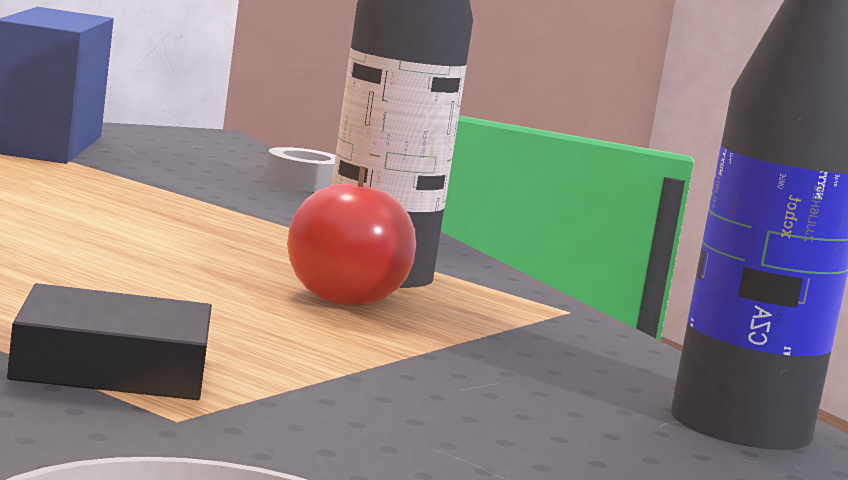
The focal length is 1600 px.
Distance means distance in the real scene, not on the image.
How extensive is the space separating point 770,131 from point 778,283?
2.37 inches

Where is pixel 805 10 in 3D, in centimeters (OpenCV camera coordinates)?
(14.9, -9.0, 62.6)

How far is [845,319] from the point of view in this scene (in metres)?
4.031

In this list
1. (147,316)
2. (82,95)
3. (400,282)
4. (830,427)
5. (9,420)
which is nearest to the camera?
(9,420)

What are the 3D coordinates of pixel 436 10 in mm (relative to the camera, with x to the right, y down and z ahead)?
(6, -113, 789)

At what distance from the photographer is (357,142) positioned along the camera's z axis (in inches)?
31.74

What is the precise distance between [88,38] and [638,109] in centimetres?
366.9

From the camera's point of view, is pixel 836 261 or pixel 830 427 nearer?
pixel 836 261

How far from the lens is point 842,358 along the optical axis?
403.9 cm

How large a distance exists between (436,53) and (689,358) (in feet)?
0.719

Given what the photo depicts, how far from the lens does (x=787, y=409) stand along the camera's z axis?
0.646m

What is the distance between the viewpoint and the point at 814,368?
647 millimetres

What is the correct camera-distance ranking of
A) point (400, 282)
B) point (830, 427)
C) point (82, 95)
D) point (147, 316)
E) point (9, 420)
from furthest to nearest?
point (82, 95) → point (400, 282) → point (830, 427) → point (147, 316) → point (9, 420)

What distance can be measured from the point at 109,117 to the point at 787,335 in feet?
2.368

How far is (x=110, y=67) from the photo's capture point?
122.2 cm

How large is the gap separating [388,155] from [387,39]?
58 mm

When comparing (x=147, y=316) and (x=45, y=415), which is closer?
(x=45, y=415)

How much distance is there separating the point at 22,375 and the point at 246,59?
330.9cm

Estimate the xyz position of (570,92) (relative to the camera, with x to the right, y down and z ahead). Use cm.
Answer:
(40.5, -40.8, 442.7)

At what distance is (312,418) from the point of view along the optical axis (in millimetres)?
602

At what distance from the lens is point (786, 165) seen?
624 millimetres

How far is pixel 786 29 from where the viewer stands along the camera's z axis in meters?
0.630
